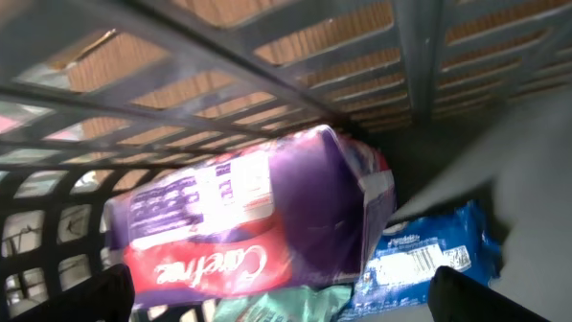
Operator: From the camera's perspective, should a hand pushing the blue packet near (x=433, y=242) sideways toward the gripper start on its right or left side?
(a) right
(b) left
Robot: (a) right
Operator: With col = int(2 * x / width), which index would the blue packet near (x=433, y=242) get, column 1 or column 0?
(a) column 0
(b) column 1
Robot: (b) column 1
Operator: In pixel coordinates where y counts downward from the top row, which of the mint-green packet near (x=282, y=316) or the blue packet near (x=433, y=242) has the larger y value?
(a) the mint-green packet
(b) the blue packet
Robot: (a) the mint-green packet
